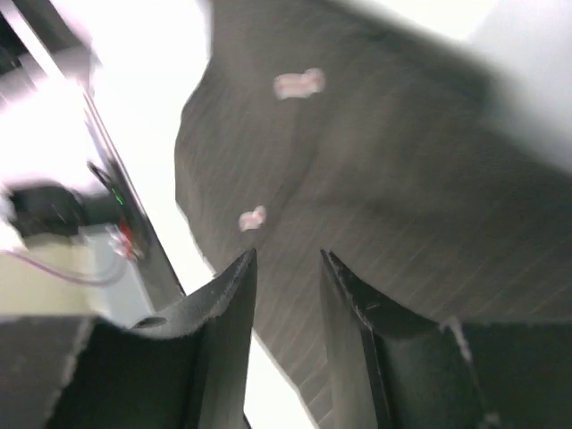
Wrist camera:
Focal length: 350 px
How much greater is the camera distance to the spot at column 138, row 299 than to the spot at column 314, row 343? Answer in cm. Digits only.
Answer: 38.2
How much greater is the camera distance to the spot at column 176, row 54 than to the spot at column 368, row 188? Answer in cm. Digits only.
Answer: 17.1
Can you tell me whether the spot at column 252, row 23 or the spot at column 549, row 138 is closer to the camera?
Answer: spot at column 549, row 138
What's the z-distance of the spot at column 498, row 30 from the camera? Answer in cm. Digits only.
Answer: 13.4
Estimate the true distance between the spot at column 176, row 54 and the spot at column 138, row 299. Answer in cm. Digits only.
Answer: 43.8
